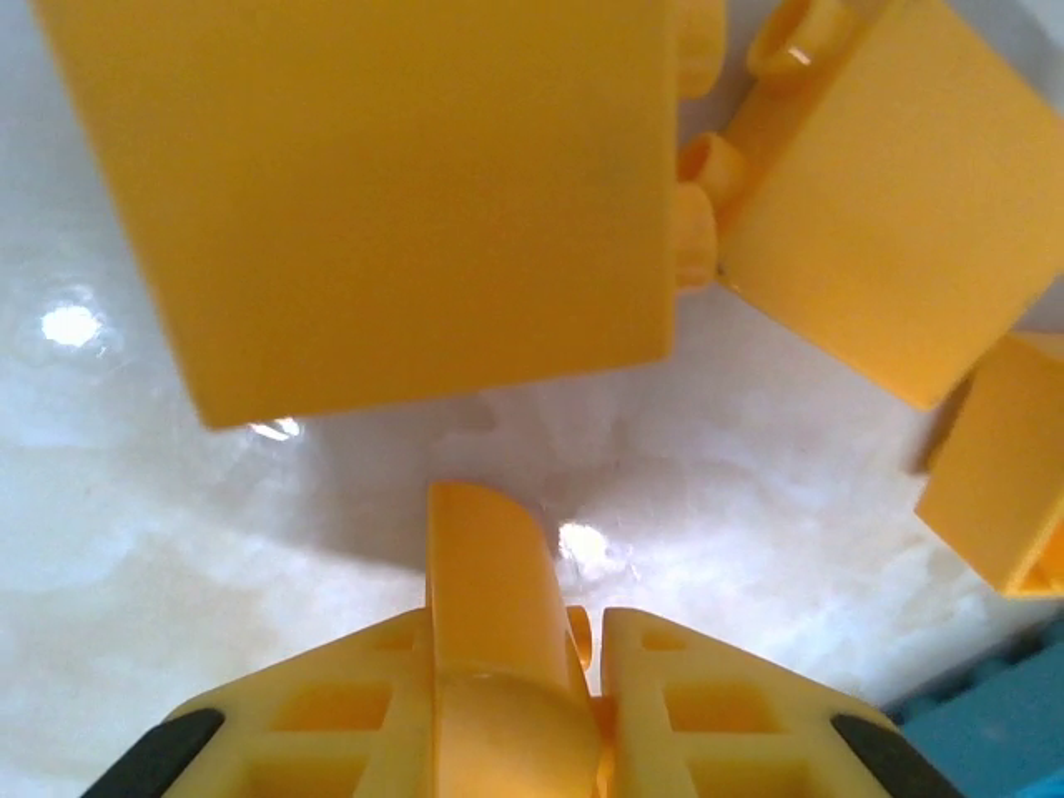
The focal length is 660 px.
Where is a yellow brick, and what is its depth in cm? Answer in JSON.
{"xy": [891, 228], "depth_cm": 6.8}
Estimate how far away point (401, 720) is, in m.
0.06
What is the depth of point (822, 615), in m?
0.12
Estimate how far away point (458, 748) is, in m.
0.07
